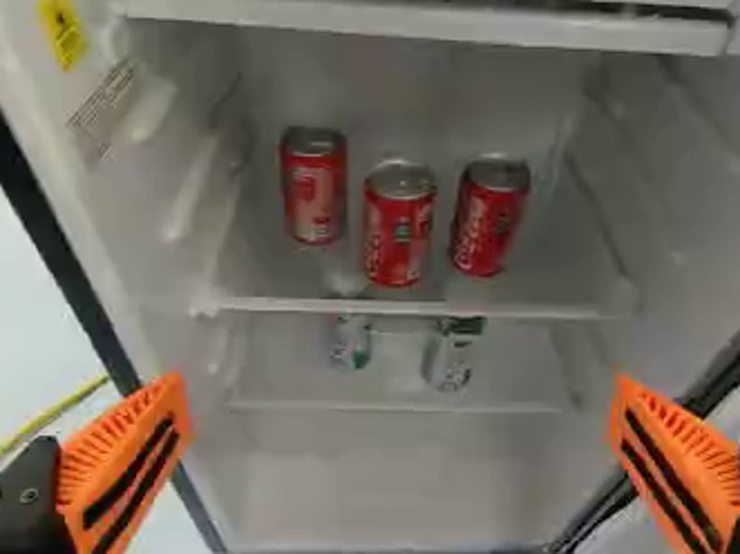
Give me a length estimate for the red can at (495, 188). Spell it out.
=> eleven centimetres
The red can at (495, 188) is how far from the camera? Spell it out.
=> forty-three centimetres
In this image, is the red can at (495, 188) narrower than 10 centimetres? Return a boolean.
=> true
